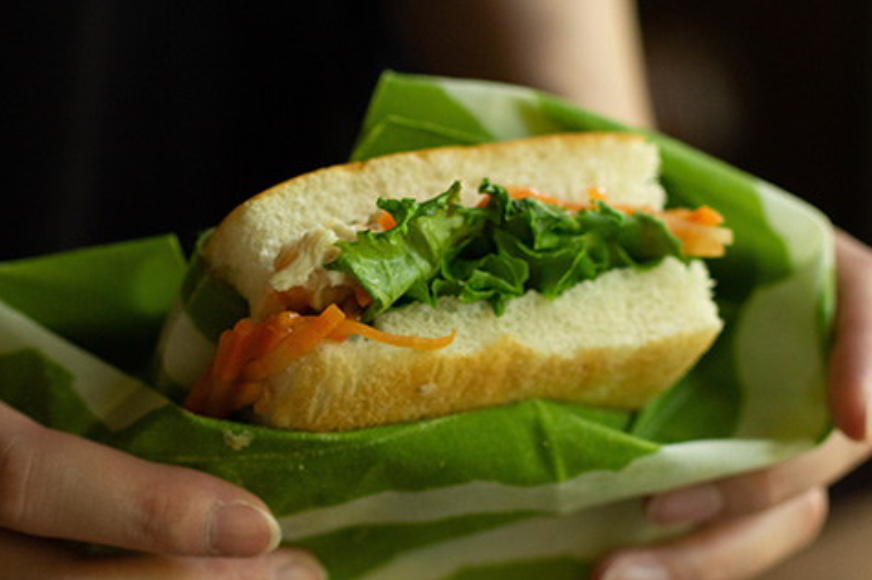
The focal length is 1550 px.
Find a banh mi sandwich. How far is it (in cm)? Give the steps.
Pixel: (460, 286)
Endpoints: (222, 337), (724, 249)
Apparent size = sqrt((724 - 222)^2 + (337 - 249)^2) = 510 px
Physical size ≈ 9.0 cm
Depth = focal length * physical size / apparent size = 1550 * 9.0 / 510 = 27.4 cm
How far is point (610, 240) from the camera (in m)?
0.287
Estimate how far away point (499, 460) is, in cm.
27.5
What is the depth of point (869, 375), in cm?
29.6
